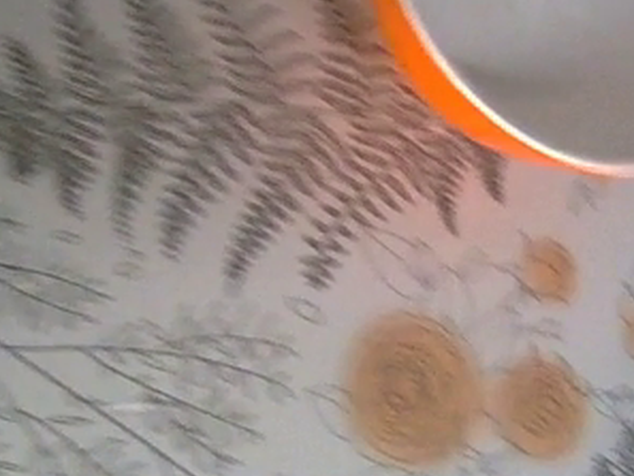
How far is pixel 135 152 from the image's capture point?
0.695ft

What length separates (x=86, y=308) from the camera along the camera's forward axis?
7.96 inches

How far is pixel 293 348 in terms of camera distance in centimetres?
21.8

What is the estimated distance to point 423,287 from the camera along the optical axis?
234mm

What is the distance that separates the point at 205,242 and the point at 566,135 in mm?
98

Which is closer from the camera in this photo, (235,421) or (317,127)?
(235,421)

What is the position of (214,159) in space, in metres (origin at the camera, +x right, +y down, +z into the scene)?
(-0.027, -0.021, 0.219)

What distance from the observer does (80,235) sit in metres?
0.20

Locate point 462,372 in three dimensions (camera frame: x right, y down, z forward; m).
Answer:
(0.040, 0.037, 0.234)

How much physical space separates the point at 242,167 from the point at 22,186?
0.06m

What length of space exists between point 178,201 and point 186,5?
55 millimetres

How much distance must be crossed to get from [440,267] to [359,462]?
0.188 feet

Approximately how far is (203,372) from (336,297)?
0.04 m

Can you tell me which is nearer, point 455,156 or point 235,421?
point 235,421

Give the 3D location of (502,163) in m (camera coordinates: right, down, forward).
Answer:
(0.056, -0.023, 0.250)

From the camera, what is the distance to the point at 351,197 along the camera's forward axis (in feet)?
0.76

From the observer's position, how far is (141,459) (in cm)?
20.1

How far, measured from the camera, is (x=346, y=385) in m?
0.22

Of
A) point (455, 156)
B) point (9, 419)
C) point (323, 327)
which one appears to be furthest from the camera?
point (455, 156)

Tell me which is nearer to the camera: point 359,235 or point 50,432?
point 50,432

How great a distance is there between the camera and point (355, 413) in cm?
22.2

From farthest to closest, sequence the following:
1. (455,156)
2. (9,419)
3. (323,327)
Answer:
(455,156), (323,327), (9,419)

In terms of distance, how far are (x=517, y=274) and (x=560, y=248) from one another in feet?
0.06
